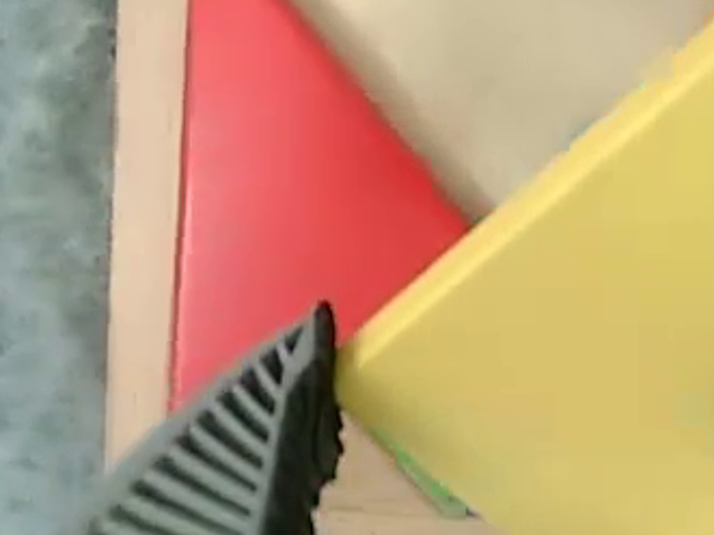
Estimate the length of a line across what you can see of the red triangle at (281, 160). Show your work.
True span ≈ 3.6 cm
Edge pixels: (184, 156), (423, 166)
Apparent span = √((423 - 184)² + (166 - 156)²) = 239 px
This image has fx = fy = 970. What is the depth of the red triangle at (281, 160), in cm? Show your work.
Distance from the camera = focal length × true span / apparent span = 970 × 3.6 / 239 = 14.6 cm
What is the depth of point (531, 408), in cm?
11.0
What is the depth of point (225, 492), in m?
0.092
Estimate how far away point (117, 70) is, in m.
0.150
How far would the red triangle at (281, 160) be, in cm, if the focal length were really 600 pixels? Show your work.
Distance from the camera = focal length × true span / apparent span = 600 × 3.6 / 239 = 9.0 cm
